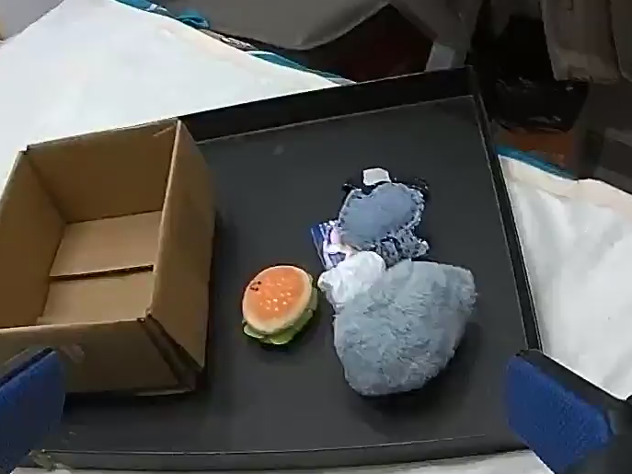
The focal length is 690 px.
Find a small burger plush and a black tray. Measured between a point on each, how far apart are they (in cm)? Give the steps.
Small burger plush: pixel (280, 303), depth ≈ 48.0 cm
Black tray: pixel (264, 432), depth ≈ 44.0 cm
Difference across the image ≈ 8.3 cm
Depth difference = 48.0 - 44.0 = 4.0 cm
Total distance = √(difference across the image² + depth difference²) = √(8.3² + 4.0²) = 9.2 cm
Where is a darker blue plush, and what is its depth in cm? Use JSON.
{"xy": [384, 211], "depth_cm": 50.2}
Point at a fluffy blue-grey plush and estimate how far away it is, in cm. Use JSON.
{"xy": [402, 330], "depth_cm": 39.4}
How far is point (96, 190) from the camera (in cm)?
59.7
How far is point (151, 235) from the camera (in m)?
0.59
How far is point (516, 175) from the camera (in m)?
0.54
